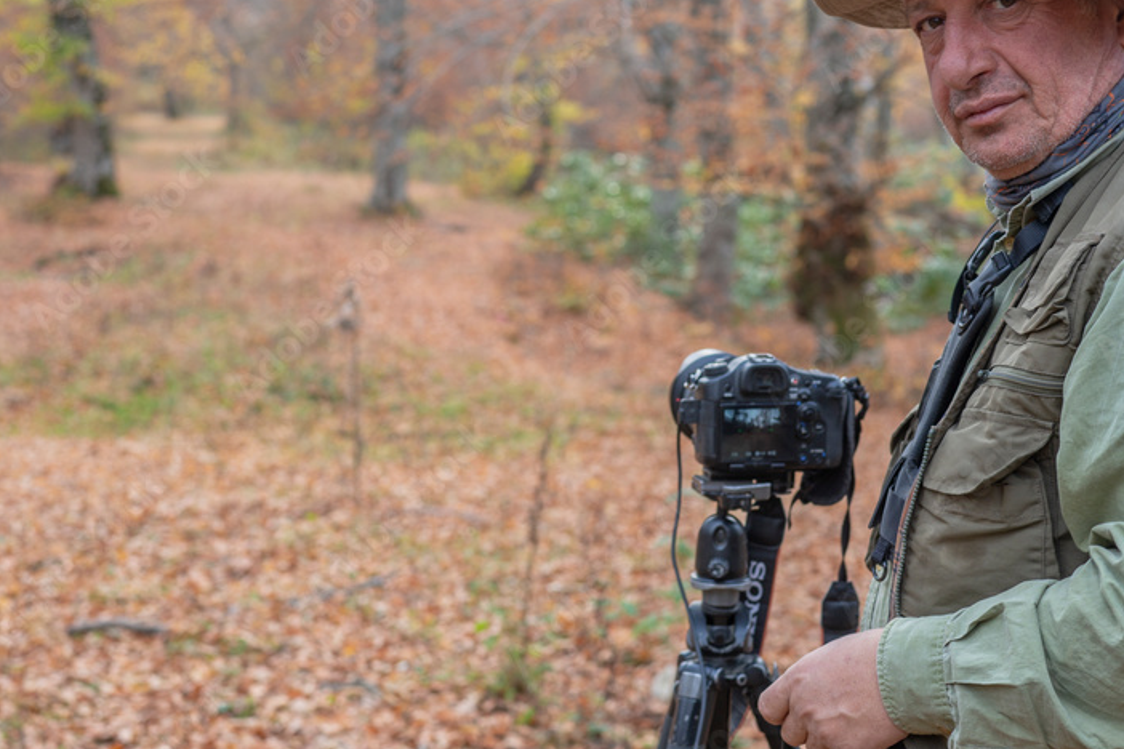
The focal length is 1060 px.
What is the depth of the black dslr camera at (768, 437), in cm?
182.0
